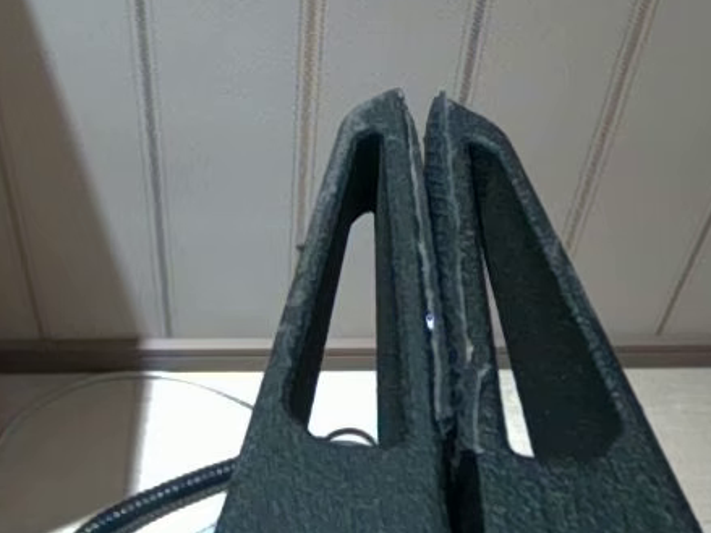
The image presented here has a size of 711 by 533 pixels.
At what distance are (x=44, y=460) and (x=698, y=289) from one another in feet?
2.02

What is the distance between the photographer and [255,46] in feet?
2.35

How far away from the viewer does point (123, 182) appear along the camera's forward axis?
31.77 inches

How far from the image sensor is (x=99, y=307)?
92.4cm

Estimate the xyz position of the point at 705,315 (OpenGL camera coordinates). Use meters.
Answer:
(0.322, -0.044, -0.990)

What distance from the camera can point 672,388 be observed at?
1.07 meters

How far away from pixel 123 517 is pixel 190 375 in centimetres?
15.9

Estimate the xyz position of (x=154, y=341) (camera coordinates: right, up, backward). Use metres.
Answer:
(-0.186, -0.067, -0.966)

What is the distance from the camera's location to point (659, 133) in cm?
80.6

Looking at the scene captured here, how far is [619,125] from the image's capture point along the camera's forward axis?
2.614 feet

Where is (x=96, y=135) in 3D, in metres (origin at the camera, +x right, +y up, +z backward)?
(-0.195, 0.098, -0.771)

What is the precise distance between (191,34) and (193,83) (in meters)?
0.04

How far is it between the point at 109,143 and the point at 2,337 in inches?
10.90

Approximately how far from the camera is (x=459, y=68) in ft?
2.44

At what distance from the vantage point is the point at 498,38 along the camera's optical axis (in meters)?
0.72

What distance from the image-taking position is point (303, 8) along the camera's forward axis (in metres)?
0.70
